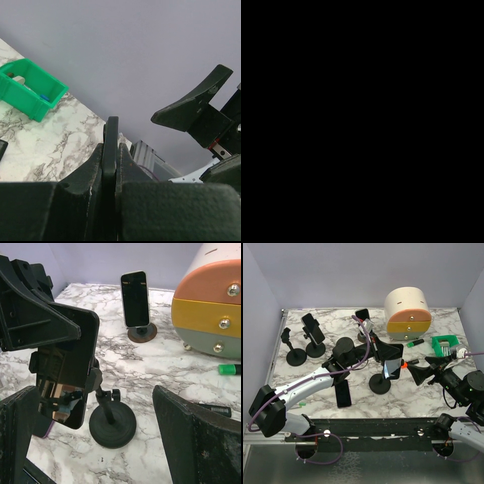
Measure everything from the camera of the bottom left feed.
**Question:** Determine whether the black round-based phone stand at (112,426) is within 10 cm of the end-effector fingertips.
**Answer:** Nope

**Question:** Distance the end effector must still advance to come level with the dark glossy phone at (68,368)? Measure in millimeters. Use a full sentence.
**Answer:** For the fingertips to be even with the dark glossy phone at (68,368), the arm must advance 58 mm.

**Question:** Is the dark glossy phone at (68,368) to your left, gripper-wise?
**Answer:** Yep

